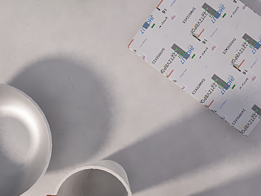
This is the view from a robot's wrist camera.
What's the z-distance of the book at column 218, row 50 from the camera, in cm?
30.5 cm
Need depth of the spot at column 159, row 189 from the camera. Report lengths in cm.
30.9 cm
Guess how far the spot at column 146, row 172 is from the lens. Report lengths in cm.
31.2 cm
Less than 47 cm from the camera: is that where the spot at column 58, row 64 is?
yes
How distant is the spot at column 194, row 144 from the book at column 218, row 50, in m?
0.128 m
